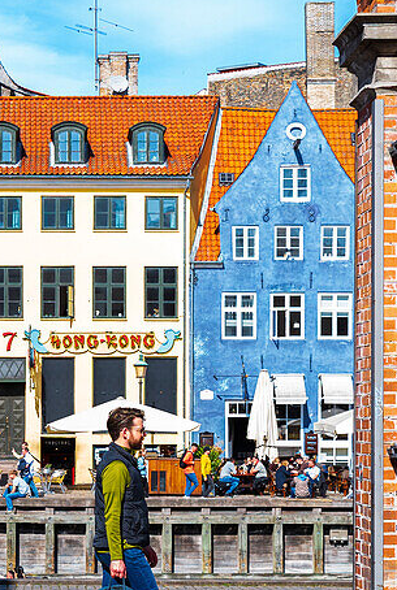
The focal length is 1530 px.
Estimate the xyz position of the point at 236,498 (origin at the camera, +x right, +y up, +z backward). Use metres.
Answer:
(0.63, -3.38, -25.42)

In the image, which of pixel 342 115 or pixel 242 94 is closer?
pixel 342 115

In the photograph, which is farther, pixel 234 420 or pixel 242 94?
pixel 242 94

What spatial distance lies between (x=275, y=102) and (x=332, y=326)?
54.2 feet

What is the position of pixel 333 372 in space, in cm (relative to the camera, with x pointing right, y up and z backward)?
(394, -226, -4493)

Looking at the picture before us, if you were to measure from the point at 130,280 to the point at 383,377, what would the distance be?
117ft

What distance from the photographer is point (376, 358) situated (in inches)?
342

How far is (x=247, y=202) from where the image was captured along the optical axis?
4544 centimetres

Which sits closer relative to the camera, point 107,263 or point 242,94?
point 107,263

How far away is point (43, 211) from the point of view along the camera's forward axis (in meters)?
44.4

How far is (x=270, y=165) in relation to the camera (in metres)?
45.7

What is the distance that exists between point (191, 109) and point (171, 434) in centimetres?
1117

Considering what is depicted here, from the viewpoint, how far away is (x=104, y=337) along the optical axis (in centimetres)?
4409

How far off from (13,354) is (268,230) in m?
8.35

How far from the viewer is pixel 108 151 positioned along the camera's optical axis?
45.3m

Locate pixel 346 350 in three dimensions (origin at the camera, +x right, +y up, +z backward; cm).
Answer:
(426, -160, -4437)

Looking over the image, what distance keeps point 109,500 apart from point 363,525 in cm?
158

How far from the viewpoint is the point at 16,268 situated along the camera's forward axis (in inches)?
1738

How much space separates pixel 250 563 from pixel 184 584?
2.25 meters

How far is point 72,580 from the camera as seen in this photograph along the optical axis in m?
21.9

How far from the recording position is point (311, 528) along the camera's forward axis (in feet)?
78.8
